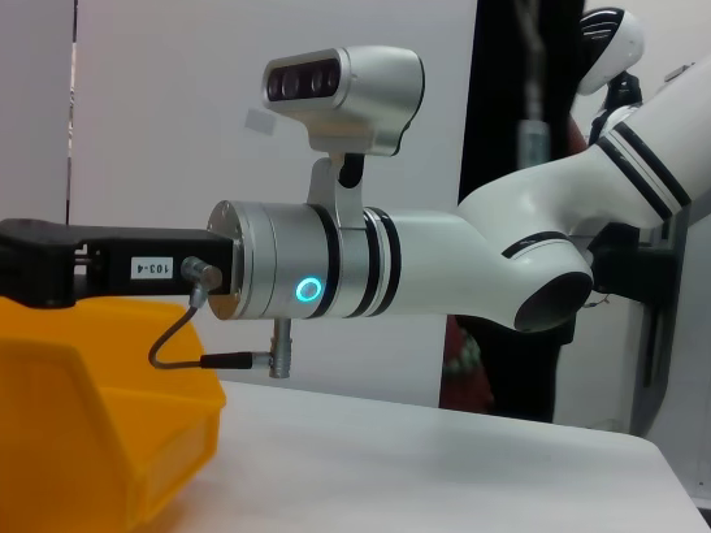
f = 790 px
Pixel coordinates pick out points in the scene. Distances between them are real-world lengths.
distance from the spot at x=475, y=482 to the spot at x=203, y=24 is roughly 20.1 inches
The camera sees the spot at x=203, y=24 at a depth of 31.2 inches.
The depth of the spot at x=607, y=307 is 95.3 inches.
The spot at x=475, y=482 has a depth from the camera of 22.9 inches.
